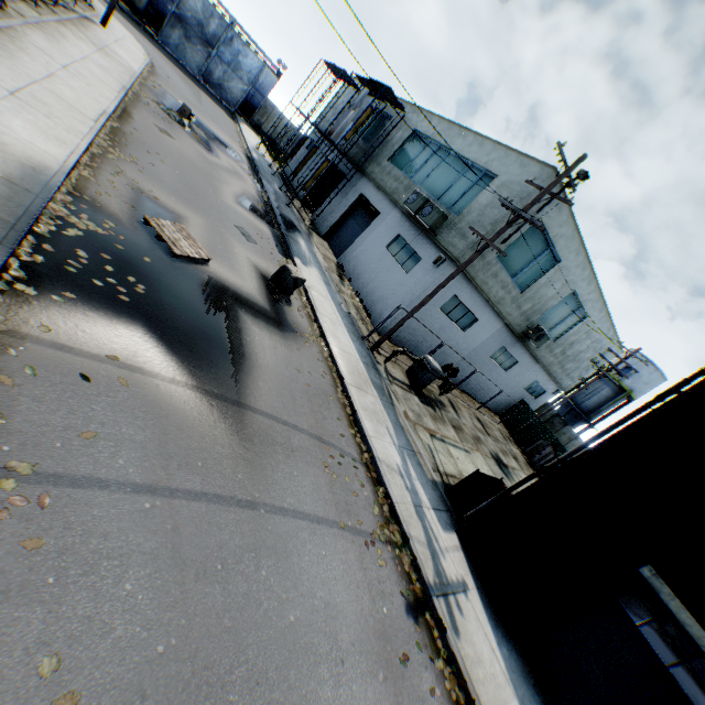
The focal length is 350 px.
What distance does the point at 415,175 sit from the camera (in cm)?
2025

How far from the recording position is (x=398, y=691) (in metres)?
5.05

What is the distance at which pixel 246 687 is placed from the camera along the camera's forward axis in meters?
3.75

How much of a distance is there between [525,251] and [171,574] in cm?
1813

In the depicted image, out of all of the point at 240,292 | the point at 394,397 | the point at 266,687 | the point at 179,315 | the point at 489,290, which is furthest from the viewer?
the point at 489,290

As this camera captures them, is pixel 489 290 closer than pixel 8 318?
No

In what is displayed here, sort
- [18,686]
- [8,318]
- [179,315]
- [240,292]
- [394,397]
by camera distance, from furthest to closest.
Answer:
1. [394,397]
2. [240,292]
3. [179,315]
4. [8,318]
5. [18,686]

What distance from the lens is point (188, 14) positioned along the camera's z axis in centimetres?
3209

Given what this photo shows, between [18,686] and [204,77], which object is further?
[204,77]

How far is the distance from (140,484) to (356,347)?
32.2ft

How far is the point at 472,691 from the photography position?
19.1 feet

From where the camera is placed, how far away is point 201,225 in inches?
440

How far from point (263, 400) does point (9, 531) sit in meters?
4.39

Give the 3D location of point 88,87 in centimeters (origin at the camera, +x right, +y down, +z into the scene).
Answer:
(-864, -867, 1154)

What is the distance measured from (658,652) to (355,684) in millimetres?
6101

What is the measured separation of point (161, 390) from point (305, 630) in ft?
13.2

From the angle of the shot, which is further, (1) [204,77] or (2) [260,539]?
(1) [204,77]

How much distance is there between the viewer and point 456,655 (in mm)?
6133

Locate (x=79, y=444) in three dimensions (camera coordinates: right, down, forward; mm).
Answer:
(-3227, 1089, 4172)

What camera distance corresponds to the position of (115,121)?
11.7 m

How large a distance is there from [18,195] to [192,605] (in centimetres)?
693

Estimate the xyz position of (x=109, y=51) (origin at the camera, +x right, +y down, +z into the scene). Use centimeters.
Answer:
(-1147, -1422, 1664)

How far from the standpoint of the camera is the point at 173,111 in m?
18.6
